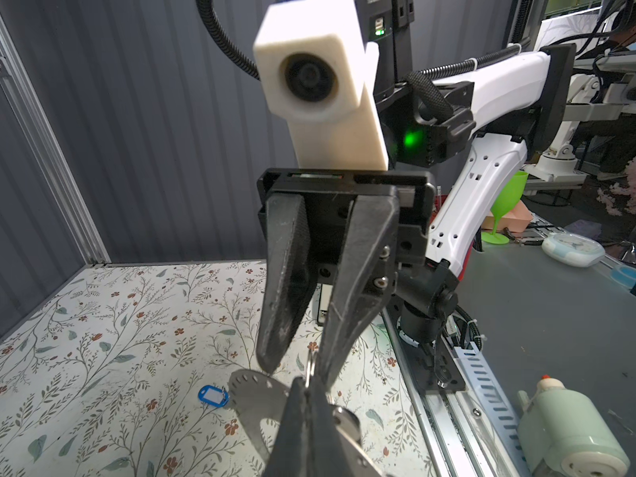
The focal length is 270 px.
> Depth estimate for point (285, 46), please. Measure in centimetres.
9.0 centimetres
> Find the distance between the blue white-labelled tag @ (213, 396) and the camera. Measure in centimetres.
38.3 centimetres
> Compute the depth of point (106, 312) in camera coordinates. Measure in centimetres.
52.3 centimetres
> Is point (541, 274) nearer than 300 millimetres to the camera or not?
No
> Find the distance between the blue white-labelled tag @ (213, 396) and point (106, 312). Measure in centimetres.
32.0 centimetres
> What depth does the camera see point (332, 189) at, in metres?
0.142 metres
